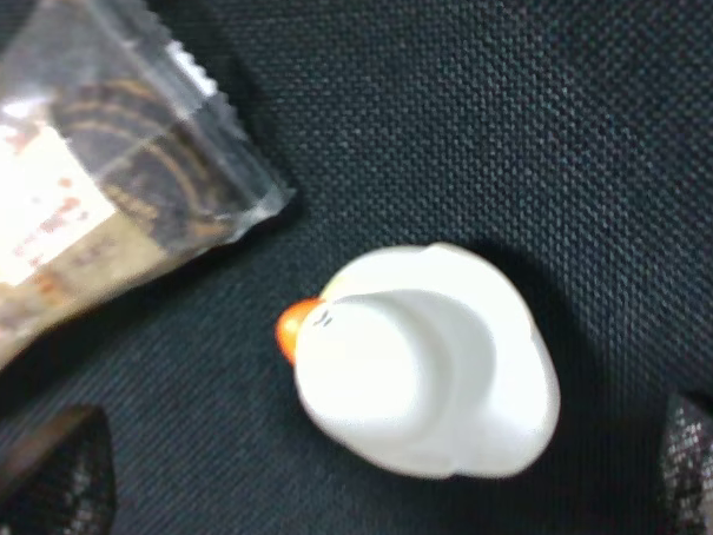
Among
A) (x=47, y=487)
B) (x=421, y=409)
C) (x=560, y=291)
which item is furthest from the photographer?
(x=560, y=291)

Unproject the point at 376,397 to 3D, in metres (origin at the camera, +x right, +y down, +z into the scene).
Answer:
(0.003, 0.022, 0.119)

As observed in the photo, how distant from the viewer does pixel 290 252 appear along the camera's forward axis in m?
0.153

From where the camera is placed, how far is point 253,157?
0.142m

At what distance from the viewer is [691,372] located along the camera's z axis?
0.478ft

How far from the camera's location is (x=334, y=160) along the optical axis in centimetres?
14.7

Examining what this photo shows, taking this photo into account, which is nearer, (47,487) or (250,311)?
(47,487)

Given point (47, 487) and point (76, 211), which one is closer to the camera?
point (47, 487)

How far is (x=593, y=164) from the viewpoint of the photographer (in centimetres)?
13.9

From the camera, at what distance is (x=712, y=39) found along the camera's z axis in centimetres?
13.0

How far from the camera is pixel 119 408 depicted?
0.557ft

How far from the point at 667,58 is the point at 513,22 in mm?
29

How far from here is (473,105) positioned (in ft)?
0.458

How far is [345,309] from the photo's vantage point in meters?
0.119

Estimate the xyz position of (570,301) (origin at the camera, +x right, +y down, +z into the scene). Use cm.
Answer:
(4.4, 0.7, 14.6)

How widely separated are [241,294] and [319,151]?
0.037 meters

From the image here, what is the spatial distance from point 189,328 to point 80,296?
29 millimetres

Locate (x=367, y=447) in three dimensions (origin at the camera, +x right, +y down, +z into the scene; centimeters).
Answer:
(0.2, 3.2, 12.8)

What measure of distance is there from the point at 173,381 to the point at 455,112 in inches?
3.46

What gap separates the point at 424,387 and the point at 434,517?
5.6 cm

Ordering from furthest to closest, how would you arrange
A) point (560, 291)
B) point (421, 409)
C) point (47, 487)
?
1. point (560, 291)
2. point (421, 409)
3. point (47, 487)

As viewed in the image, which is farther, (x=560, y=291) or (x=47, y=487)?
(x=560, y=291)

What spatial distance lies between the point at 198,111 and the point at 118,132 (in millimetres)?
15
